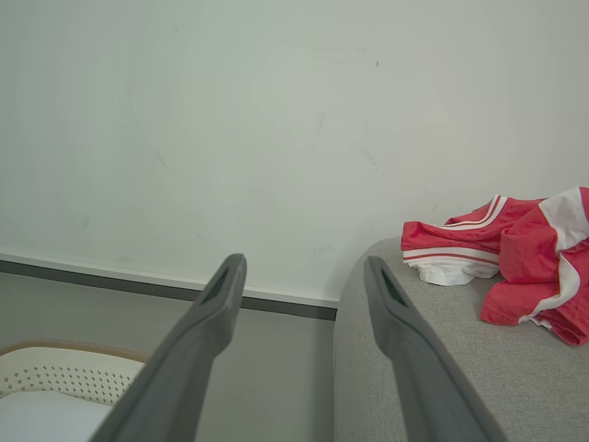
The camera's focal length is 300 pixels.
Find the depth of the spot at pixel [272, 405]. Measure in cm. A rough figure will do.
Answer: 55
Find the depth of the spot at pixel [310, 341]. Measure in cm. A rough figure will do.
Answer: 70
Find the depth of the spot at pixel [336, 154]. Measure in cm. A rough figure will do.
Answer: 60
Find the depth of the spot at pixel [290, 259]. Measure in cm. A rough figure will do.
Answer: 71
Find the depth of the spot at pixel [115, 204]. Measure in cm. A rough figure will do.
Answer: 70
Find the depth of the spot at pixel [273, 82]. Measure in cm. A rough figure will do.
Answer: 56
